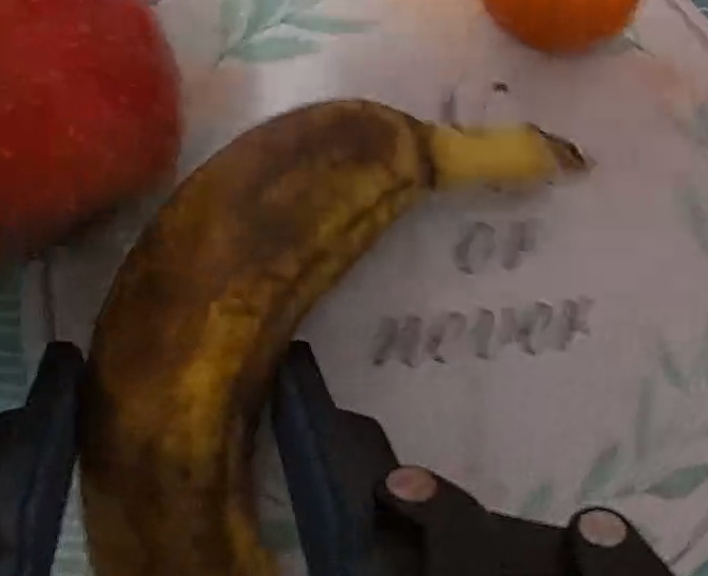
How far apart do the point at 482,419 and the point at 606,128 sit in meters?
0.076

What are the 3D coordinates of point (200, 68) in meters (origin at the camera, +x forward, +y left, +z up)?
(0.145, 0.035, 0.052)

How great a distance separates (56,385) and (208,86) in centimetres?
8.1

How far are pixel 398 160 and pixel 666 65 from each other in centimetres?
9.5

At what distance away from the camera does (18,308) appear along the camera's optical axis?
0.131 m

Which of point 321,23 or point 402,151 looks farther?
point 321,23

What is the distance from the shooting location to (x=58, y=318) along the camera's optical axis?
13.2 cm

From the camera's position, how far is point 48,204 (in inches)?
3.63

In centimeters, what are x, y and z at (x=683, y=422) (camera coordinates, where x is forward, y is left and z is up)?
(14.4, -8.2, -3.4)

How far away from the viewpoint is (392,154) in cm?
11.9

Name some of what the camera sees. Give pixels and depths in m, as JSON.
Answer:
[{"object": "banana", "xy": [208, 384], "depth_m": 0.099}, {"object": "stem", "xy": [509, 153], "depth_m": 0.131}]

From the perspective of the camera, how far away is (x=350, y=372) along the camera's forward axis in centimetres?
13.7

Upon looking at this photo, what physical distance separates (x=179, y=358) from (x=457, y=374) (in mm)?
65

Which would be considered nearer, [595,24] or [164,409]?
[164,409]

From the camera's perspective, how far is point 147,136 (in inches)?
4.02

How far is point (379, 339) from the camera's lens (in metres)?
0.139

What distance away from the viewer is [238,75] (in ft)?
0.478

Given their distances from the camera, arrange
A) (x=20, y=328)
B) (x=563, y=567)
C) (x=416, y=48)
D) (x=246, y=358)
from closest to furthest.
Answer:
(x=563, y=567) < (x=246, y=358) < (x=20, y=328) < (x=416, y=48)
